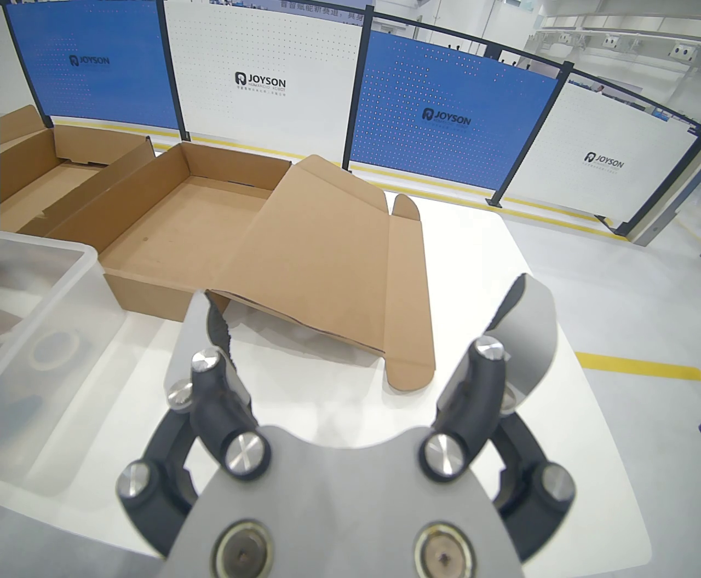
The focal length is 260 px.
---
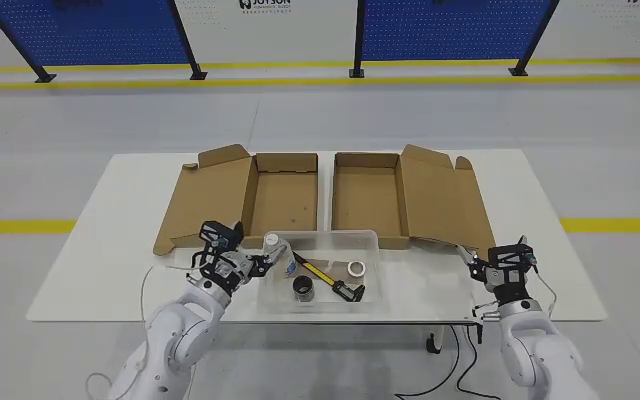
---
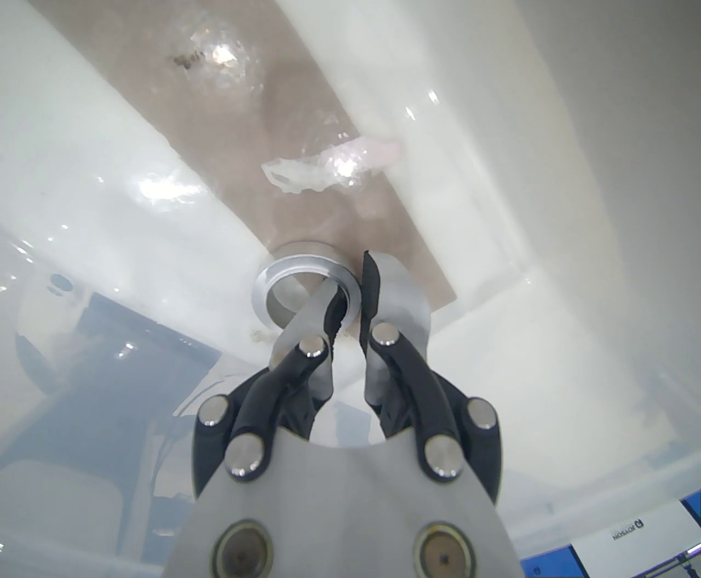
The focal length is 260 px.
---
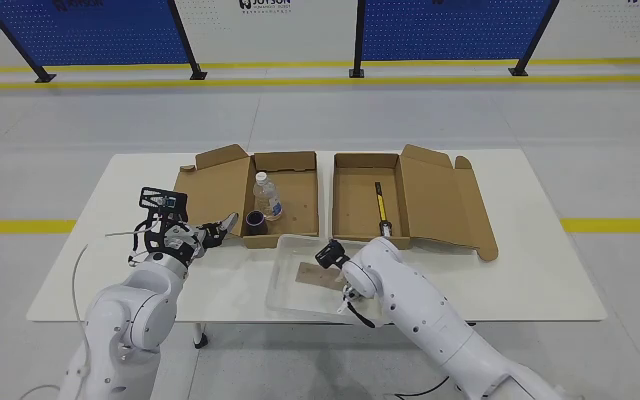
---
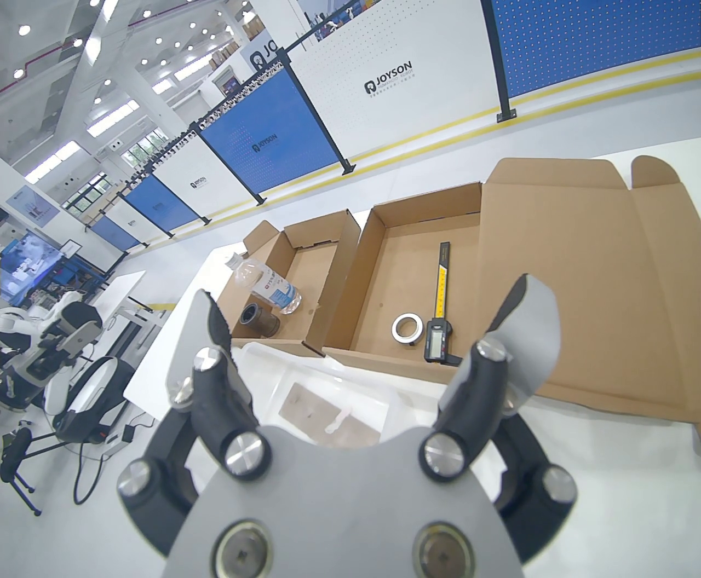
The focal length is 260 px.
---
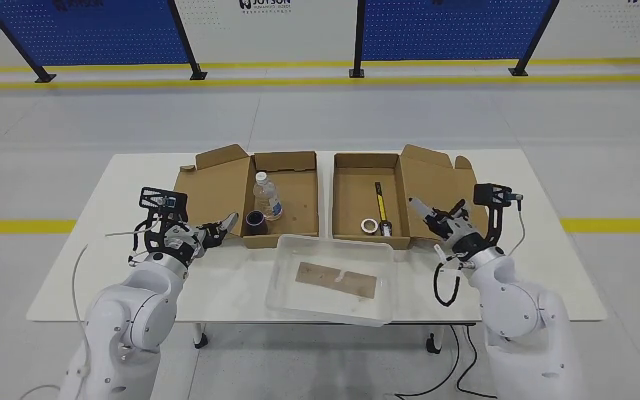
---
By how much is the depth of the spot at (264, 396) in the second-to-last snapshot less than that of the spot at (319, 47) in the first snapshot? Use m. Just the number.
1.34

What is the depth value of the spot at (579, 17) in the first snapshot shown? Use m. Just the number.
2.32

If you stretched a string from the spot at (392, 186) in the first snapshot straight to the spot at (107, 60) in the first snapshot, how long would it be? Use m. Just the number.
2.62

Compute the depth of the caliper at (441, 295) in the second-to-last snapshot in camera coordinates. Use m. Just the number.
0.42

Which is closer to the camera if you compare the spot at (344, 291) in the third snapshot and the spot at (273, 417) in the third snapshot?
spot at (273, 417) in the third snapshot

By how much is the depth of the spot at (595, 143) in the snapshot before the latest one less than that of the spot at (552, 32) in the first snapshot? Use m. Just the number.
0.93

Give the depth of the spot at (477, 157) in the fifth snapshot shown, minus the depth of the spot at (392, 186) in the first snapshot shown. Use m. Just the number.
-0.49

